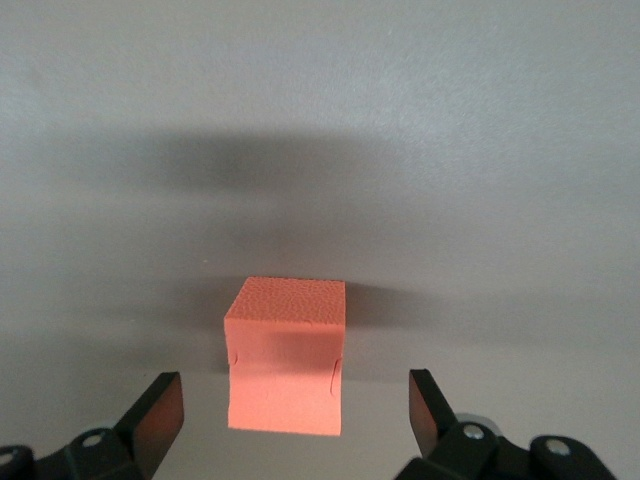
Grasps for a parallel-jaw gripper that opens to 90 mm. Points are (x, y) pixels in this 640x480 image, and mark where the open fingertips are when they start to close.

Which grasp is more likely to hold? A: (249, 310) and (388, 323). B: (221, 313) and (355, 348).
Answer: B

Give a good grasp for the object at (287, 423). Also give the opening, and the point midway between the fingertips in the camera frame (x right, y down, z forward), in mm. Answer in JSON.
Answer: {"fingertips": [[223, 345], [359, 350]], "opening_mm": 80, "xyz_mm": [-18, 63, 228]}

